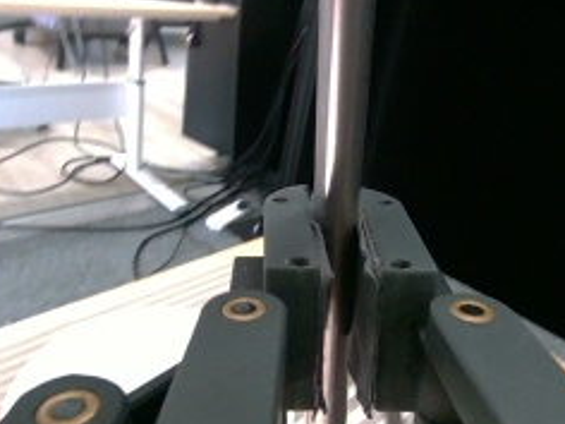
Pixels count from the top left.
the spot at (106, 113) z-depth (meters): 2.09
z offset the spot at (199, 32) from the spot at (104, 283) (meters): 0.66
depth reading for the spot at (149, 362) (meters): 0.45
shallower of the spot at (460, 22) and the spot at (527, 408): spot at (527, 408)
